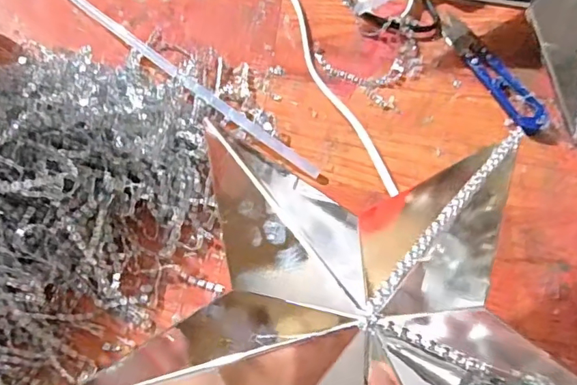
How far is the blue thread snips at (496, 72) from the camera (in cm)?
35.8
